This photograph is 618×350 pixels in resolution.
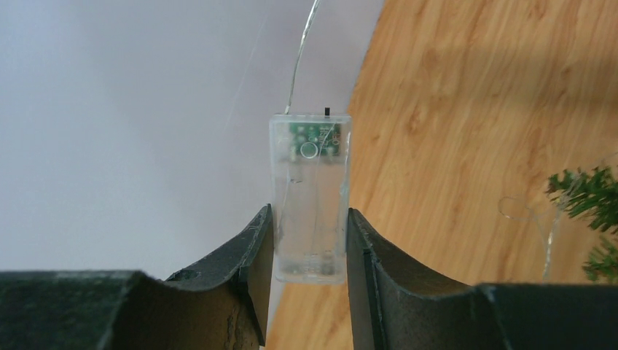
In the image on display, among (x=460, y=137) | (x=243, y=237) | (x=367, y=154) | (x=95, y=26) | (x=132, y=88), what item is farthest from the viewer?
(x=367, y=154)

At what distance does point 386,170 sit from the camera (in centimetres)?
53.8

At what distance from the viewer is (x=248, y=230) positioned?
113mm

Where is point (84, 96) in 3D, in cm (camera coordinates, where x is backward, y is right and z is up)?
(-33.2, -24.6, 8.7)

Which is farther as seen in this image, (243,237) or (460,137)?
(460,137)

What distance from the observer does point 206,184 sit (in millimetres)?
454

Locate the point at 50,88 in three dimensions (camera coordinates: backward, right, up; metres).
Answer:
(-0.312, -0.265, 0.090)

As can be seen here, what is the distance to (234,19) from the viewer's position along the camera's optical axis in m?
0.427

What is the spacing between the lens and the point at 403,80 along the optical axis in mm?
559

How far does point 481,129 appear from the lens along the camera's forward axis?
0.457m

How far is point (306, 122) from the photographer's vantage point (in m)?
0.121

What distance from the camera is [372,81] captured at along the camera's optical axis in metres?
0.603

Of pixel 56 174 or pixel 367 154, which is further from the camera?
pixel 367 154

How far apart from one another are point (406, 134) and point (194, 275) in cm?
50.2

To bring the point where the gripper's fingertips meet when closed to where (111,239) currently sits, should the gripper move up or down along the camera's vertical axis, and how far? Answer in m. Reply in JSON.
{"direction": "down", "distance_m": 0.058}

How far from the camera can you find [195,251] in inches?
18.36

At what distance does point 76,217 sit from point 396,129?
472 mm

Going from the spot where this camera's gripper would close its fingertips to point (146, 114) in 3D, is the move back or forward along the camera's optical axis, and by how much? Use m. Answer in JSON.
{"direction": "forward", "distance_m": 0.229}

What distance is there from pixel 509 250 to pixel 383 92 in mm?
331

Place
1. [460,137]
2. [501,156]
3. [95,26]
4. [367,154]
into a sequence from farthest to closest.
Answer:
[367,154], [460,137], [501,156], [95,26]

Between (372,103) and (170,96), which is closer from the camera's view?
(170,96)

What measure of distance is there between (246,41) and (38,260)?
365 mm

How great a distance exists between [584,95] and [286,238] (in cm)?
44.9

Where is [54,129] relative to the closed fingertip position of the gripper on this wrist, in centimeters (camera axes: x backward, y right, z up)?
(-17.1, -26.7, 6.7)

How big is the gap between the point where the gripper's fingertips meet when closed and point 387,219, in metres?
0.391

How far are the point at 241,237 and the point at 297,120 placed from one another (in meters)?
0.048

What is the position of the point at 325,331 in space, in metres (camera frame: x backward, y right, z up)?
(-0.540, 0.018, -0.264)
